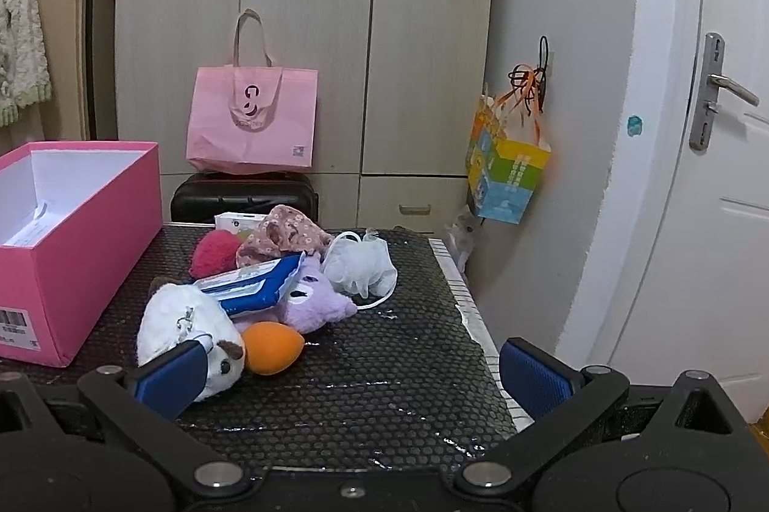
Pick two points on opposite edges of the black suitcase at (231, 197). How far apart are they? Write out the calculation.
True span ≈ 36.3 cm
Edges: (172, 198), (317, 197)
Span in the image = sqrt((317 - 172)^2 + (198 - 197)^2) = 145 px
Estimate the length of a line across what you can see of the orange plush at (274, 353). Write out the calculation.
True span ≈ 3.9 cm
Edges: (271, 321), (277, 372)
Span in the image = sqrt((277 - 271)^2 + (372 - 321)^2) = 51 px
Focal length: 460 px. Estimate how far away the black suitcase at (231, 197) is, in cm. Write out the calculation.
Depth = focal length * true span / span in the image = 460 * 36.3 / 145 = 115.2 cm
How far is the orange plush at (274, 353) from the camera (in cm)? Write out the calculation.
Depth = focal length * true span / span in the image = 460 * 3.9 / 51 = 35.2 cm
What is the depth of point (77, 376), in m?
0.302
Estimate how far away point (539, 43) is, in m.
0.938
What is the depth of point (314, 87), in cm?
109.2
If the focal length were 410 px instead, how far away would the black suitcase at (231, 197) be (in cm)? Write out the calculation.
Depth = focal length * true span / span in the image = 410 * 36.3 / 145 = 102.6 cm
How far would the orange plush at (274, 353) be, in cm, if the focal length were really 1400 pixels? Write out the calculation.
Depth = focal length * true span / span in the image = 1400 * 3.9 / 51 = 107.1 cm
